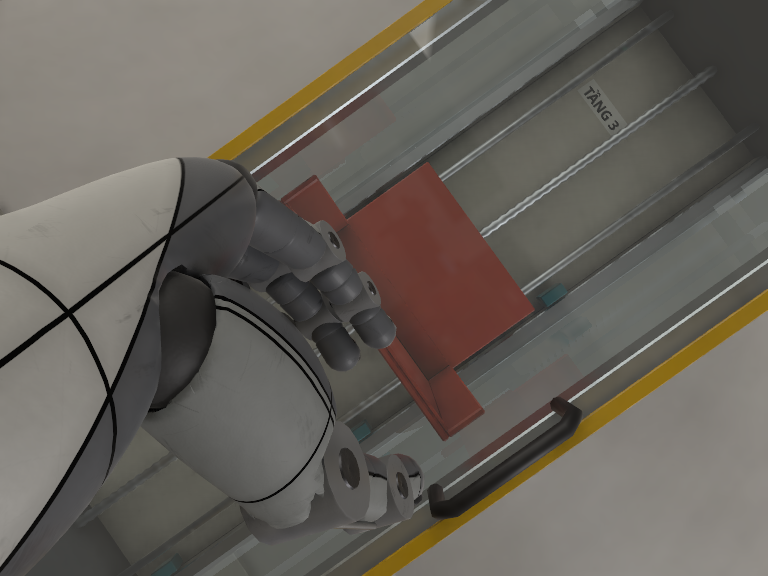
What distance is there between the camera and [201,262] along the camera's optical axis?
0.309 feet

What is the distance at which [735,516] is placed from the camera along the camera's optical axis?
0.69 m

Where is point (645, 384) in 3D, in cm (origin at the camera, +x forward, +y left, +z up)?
(29.4, -15.4, -5.7)

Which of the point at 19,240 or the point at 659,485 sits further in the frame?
the point at 659,485

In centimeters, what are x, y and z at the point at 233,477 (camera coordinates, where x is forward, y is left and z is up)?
(9.2, 2.8, -3.5)

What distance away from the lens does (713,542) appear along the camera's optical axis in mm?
689

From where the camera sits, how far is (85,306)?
6.5 centimetres

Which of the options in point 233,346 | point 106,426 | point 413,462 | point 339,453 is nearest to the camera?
point 106,426

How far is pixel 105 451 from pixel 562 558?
0.78m

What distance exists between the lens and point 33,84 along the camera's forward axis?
2.392 feet

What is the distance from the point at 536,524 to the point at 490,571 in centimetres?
9.2

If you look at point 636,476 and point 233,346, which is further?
point 636,476

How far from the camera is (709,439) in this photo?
27.21 inches

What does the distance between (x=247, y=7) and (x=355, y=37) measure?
0.537ft

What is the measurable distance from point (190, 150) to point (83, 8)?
0.26 meters

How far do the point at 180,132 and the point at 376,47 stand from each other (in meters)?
0.52

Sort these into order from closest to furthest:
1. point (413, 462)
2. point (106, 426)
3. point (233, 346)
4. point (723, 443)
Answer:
point (106, 426)
point (233, 346)
point (413, 462)
point (723, 443)

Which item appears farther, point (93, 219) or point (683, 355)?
point (683, 355)

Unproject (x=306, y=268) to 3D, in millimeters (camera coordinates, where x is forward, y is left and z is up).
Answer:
(174, 27, 7)

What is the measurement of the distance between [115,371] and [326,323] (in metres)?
0.14

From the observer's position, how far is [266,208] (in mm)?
144

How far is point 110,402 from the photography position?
0.210 ft

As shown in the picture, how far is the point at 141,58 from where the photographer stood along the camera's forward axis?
2.379 ft
